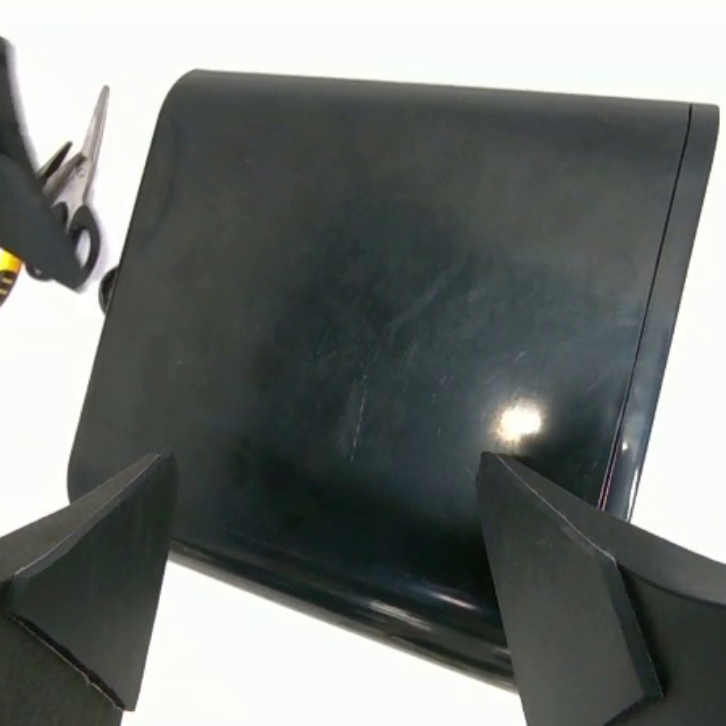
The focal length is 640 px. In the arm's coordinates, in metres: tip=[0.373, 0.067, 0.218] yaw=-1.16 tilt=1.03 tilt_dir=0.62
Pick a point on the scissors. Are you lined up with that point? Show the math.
Scissors: pixel (65, 178)
Spot straight below the gripper: (379, 466)
Offset right in the image ≈ -0.294 m
Offset up in the image ≈ 0.221 m
Image right, in the arm's axes = (cos(yaw), sin(yaw)) = (cos(-1.16), sin(-1.16)) = (0.399, -0.917)
Image up, in the arm's axes = (-sin(yaw), cos(yaw)) = (0.917, 0.399)
Move = offset right × image right + offset up × image up = -0.294 × (0.399, -0.917) + 0.221 × (0.917, 0.399) = (0.085, 0.358) m
New position = tip + move = (0.373, 0.067) + (0.085, 0.358) = (0.458, 0.425) m
Length of the move = √(0.085² + 0.358²) = 0.368 m
Lined up (within 0.02 m)? 0.368 ≥ 0.02, so no
